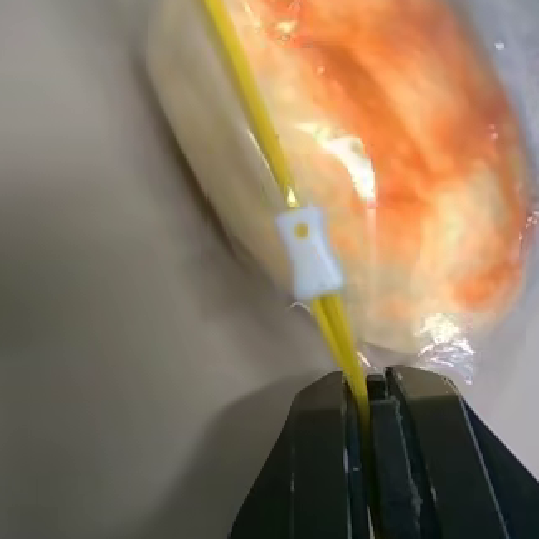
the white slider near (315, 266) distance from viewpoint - 4 inches
